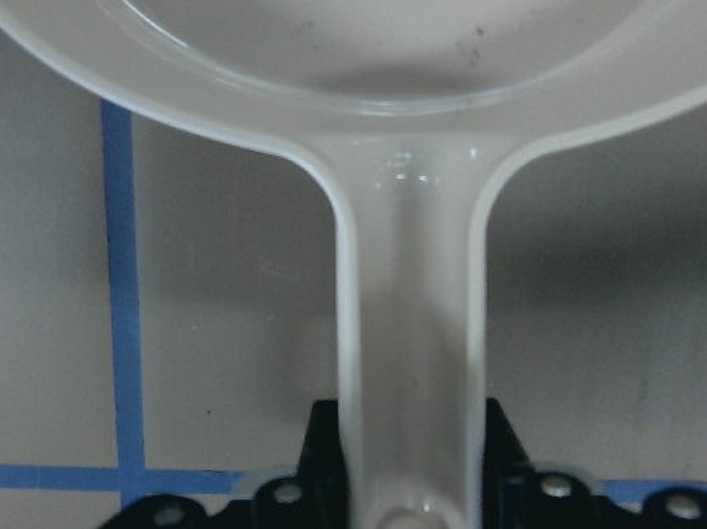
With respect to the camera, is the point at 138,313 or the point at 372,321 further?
the point at 138,313

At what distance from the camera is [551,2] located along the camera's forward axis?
0.17 m

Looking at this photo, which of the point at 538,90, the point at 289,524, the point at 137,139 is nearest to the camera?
the point at 289,524

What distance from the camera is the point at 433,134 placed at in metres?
0.14

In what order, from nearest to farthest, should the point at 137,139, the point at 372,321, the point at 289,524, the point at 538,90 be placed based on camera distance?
the point at 289,524 → the point at 372,321 → the point at 538,90 → the point at 137,139

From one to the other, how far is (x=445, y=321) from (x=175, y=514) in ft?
0.22

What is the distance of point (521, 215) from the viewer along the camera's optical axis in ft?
0.74

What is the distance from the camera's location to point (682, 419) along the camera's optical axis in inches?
9.57

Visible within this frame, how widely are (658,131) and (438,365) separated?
134mm

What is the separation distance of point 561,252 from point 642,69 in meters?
0.08

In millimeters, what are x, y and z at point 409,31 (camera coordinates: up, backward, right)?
(63, -178, 15)

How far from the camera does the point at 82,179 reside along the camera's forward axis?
221 millimetres

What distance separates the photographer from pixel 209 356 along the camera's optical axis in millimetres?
235

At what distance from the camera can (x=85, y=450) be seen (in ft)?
0.80

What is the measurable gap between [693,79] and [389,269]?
7.8cm

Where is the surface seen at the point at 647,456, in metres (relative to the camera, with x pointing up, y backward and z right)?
(-0.072, -0.246, 0.111)

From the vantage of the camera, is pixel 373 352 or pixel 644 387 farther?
pixel 644 387

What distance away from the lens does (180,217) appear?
225mm

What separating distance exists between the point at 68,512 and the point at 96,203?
4.67 inches

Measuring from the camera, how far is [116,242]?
0.23m

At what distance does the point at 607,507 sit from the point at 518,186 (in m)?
0.14

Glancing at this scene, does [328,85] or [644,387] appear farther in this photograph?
[644,387]

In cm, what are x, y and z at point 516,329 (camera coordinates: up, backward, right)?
(-2.3, -23.4, 5.8)
